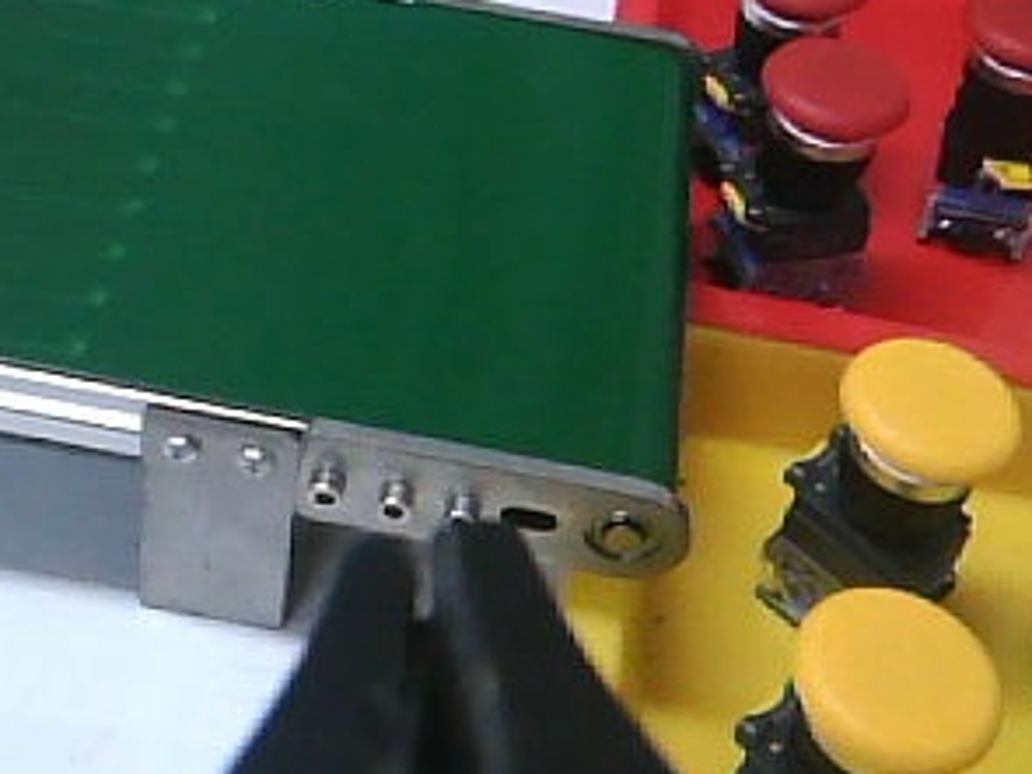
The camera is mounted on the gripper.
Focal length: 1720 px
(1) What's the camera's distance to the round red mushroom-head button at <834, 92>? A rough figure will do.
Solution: 44 centimeters
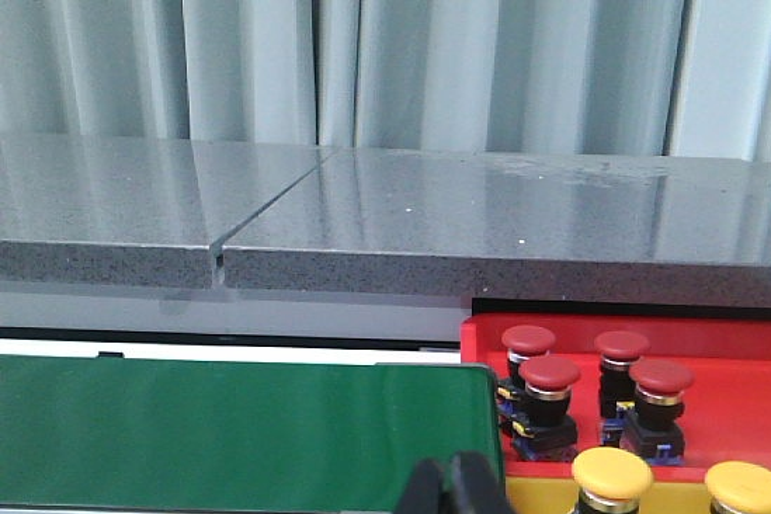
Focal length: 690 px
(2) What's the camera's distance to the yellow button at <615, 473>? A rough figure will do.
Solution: 33 centimeters
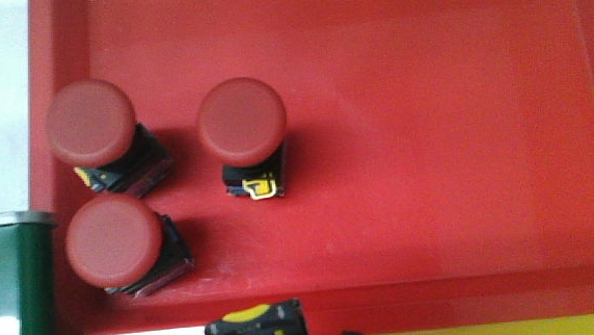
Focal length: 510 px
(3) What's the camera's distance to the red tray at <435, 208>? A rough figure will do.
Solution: 28 centimeters
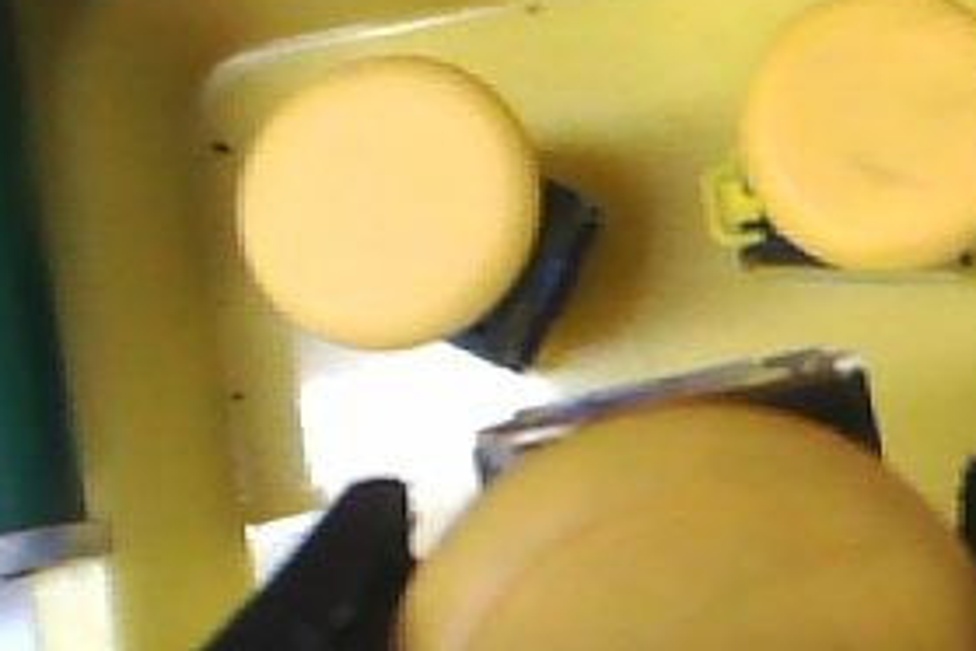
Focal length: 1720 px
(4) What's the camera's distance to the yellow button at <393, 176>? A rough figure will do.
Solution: 22 centimeters
